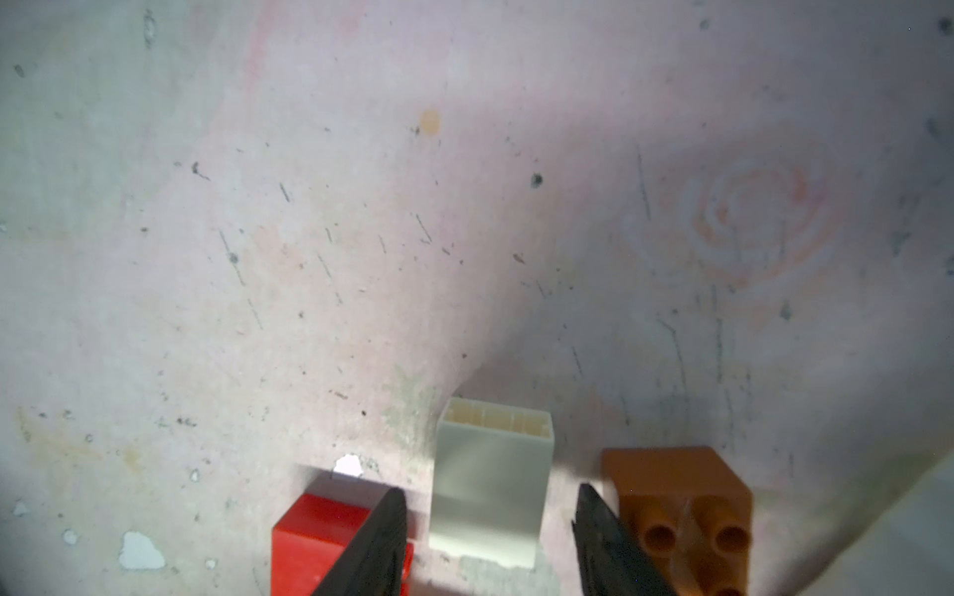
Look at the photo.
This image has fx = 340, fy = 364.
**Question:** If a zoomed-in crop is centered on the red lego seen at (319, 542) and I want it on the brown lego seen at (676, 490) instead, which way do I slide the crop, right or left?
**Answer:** right

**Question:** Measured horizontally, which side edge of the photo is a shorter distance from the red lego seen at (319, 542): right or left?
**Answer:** left

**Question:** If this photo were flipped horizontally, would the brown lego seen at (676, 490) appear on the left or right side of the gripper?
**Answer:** left

